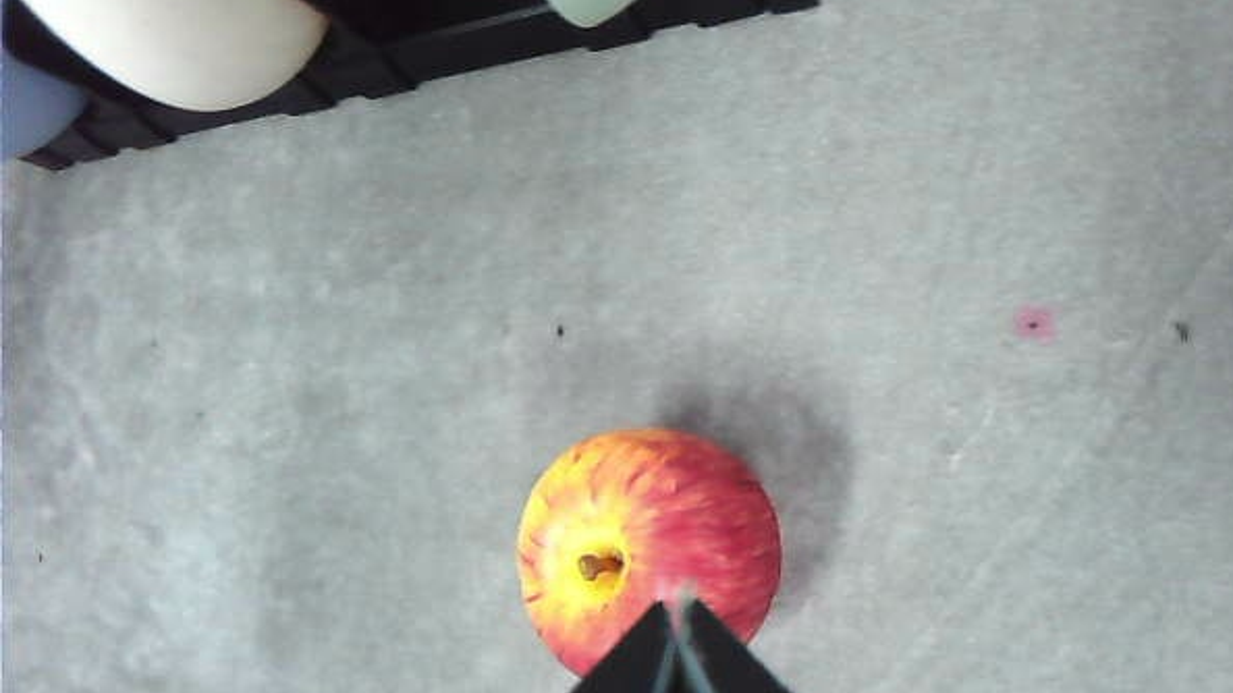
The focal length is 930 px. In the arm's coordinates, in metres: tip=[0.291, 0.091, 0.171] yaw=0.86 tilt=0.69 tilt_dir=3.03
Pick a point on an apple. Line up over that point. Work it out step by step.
Apple: at (648, 517)
Where the gripper would land: (904, 622)
Gap right in the picture ~ -0.053 m
Gap up in the picture ~ 0.026 m
Picture right, in the arm's axes = (cos(yaw), sin(yaw)) = (cos(0.86), sin(0.86)) = (0.652, 0.758)
Picture up, in the arm's axes = (-sin(yaw), cos(yaw)) = (-0.758, 0.652)
Move = gap right * picture right + gap up * picture up = -0.053 * (0.652, 0.758) + 0.026 * (-0.758, 0.652) = (-0.054, -0.023) m
Target = tip + move = (0.291, 0.091) + (-0.054, -0.023) = (0.237, 0.068) m
Distance to move = sqrt((-0.054)**2 + (-0.023)**2) = 0.059 m
Lined up to begin with (within 0.02 m)? 0.059 >= 0.02, so no
